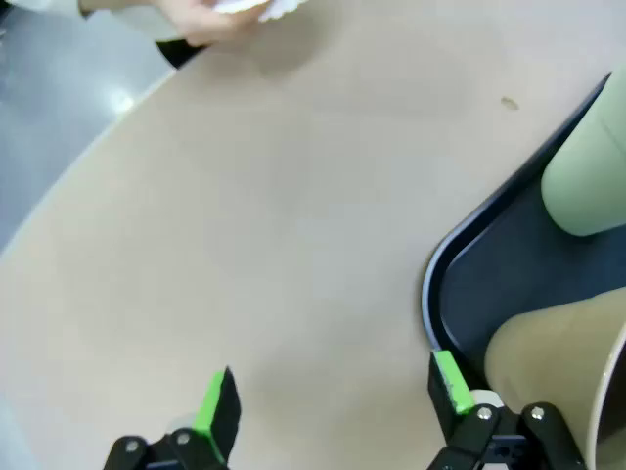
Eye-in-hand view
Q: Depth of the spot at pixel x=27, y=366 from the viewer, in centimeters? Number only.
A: 28.8
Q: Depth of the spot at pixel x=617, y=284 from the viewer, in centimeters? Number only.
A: 20.2
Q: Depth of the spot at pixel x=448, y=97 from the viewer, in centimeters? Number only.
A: 25.7
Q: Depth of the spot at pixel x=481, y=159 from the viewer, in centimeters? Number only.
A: 24.3
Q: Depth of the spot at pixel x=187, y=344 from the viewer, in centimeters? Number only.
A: 25.8
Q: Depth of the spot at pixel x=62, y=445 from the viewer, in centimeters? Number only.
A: 26.3
